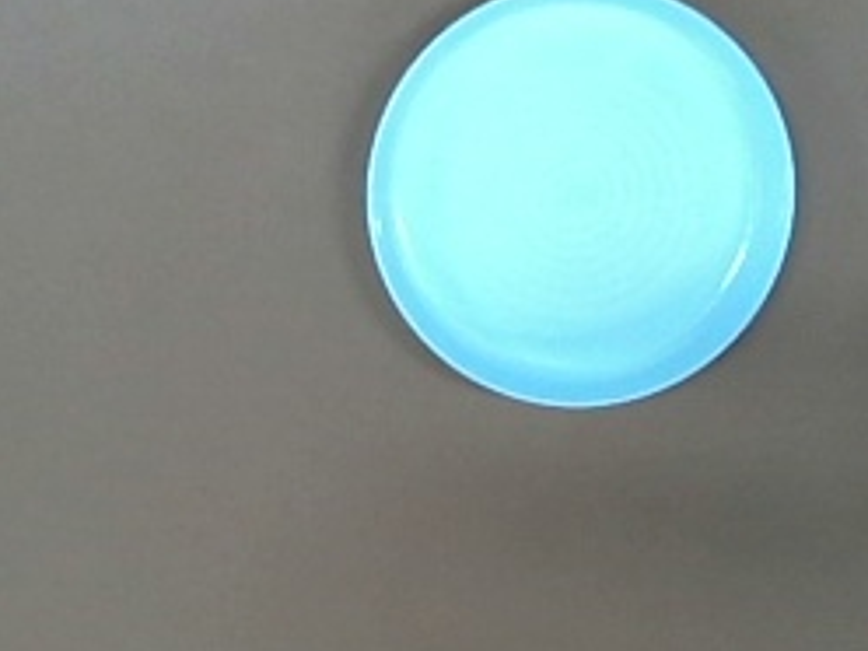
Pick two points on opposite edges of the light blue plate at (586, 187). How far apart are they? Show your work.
True span: about 18.4 cm
Edge pixels: (369, 192), (792, 192)
Apparent span = 792 - 369 = 423 px
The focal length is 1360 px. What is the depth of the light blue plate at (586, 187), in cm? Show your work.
Distance = focal length * true span / apparent span = 1360 * 18.4 / 423 = 59.2 cm
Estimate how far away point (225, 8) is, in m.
0.592
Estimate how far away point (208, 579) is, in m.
0.626
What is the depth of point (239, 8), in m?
0.592
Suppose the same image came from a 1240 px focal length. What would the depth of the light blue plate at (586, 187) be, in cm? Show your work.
Distance = focal length * true span / apparent span = 1240 * 18.4 / 423 = 53.9 cm
